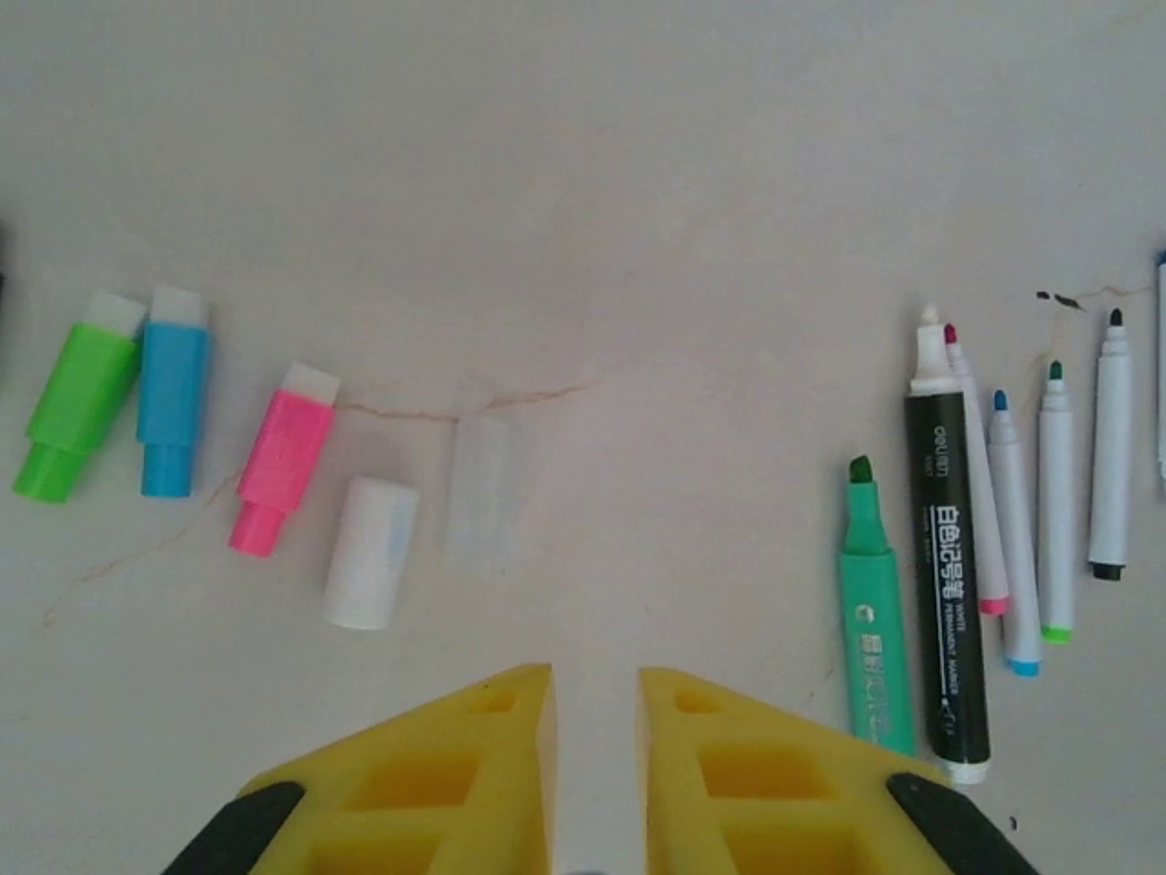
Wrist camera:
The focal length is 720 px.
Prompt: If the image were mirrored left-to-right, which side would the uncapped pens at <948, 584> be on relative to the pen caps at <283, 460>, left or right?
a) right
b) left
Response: b

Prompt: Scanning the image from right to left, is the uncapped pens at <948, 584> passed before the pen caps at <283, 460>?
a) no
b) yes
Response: b

